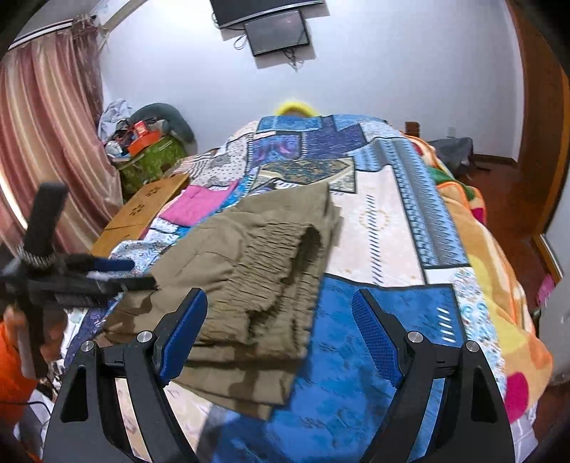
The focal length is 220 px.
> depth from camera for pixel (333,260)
28.5 cm
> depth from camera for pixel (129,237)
63.2 cm
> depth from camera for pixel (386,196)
38.3 cm
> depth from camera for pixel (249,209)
34.4 cm
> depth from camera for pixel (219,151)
82.7 cm
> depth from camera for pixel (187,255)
24.0 cm
